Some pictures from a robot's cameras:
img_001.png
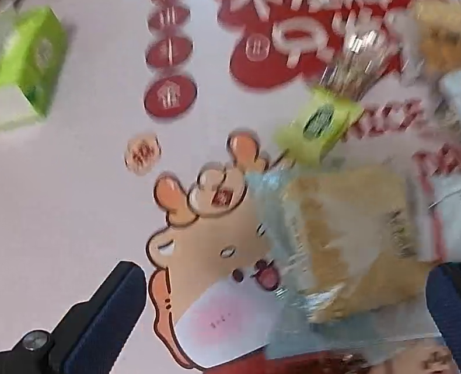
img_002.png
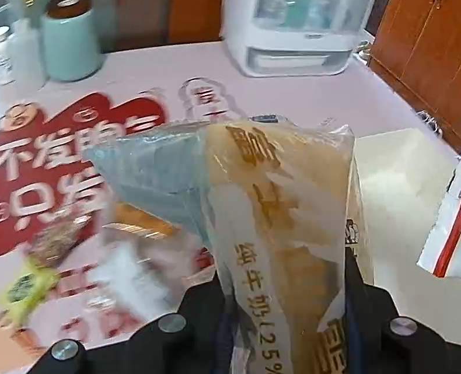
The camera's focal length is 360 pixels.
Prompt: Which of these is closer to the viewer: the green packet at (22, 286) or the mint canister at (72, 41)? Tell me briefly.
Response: The green packet, it seems.

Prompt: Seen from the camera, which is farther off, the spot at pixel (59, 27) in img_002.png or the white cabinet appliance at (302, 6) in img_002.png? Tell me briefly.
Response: The white cabinet appliance at (302, 6) in img_002.png sits farther back.

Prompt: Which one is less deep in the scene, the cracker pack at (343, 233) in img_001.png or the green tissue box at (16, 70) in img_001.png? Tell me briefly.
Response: Going with the cracker pack.

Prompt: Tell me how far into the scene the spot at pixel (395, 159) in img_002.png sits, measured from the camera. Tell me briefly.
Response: Looks like 50.3 cm.

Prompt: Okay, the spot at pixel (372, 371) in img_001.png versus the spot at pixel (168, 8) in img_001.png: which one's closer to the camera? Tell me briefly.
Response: It's the spot at pixel (372, 371) in img_001.png.

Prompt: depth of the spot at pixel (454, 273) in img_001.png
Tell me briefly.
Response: The depth is 9.0 cm.

